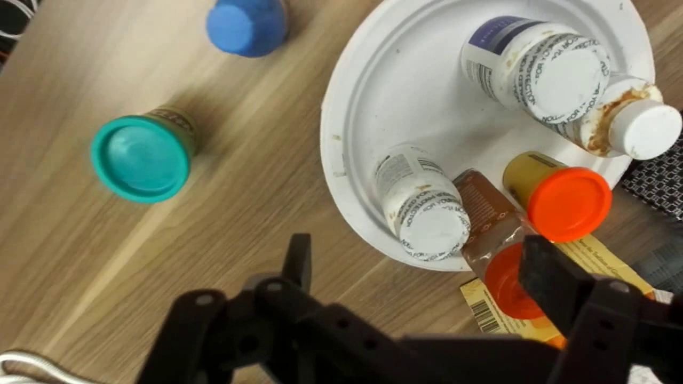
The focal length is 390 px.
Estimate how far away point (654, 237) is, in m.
0.330
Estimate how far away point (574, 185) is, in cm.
24.0
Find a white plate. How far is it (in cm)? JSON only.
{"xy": [402, 97], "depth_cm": 26.3}
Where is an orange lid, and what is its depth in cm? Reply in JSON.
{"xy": [570, 201], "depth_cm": 24.4}
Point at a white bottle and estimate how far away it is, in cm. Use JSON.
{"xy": [425, 216], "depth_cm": 20.8}
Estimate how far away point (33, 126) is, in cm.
25.8
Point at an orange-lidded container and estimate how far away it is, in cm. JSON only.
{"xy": [501, 227], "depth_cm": 22.4}
